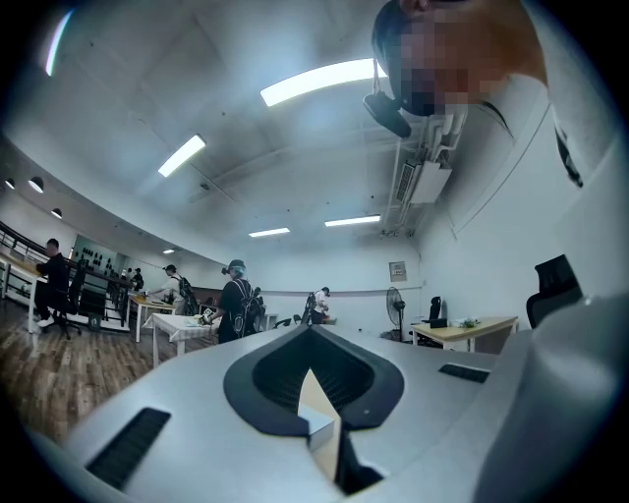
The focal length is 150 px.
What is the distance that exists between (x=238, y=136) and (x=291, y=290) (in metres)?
4.30

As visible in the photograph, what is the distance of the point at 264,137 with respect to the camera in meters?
2.08

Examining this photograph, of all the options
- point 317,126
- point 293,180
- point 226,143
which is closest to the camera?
point 317,126

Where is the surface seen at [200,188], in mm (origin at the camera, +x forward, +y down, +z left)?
(2933, -1553, 2726)

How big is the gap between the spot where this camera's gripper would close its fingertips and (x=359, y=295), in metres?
4.43

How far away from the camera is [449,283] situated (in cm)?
230.9

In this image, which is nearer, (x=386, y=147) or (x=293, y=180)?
(x=386, y=147)

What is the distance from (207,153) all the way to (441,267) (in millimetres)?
5398

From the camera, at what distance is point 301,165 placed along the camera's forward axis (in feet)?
8.52

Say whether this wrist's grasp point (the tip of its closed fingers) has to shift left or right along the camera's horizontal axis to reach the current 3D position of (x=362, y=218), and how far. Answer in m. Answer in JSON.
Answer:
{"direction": "right", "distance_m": 1.054}

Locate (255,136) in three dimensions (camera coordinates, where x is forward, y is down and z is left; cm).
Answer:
(205.0, -197.9, 99.0)

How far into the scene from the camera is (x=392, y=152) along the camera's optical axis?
2186mm

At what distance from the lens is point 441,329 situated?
1235mm

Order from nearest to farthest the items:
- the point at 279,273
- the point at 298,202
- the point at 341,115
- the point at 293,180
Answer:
1. the point at 341,115
2. the point at 293,180
3. the point at 298,202
4. the point at 279,273

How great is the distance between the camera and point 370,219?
308.8 cm

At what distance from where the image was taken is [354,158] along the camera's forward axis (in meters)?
2.40

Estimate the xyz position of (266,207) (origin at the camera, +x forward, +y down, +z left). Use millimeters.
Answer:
(3780, -1182, 1240)

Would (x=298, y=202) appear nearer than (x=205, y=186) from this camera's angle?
No

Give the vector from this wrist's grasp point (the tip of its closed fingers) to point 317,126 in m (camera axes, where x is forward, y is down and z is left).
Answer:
(1.813, -2.039, -0.068)

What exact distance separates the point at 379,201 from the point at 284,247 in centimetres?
344.3

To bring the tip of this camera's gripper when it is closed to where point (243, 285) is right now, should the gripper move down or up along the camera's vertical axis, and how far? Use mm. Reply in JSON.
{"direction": "down", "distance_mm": 341}

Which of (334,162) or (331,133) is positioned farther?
(334,162)

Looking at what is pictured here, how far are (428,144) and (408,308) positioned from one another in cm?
386.2

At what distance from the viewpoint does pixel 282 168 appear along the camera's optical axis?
8.337ft

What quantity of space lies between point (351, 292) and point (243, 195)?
3.97 metres

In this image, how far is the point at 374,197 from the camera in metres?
3.29

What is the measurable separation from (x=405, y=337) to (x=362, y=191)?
398.8 cm
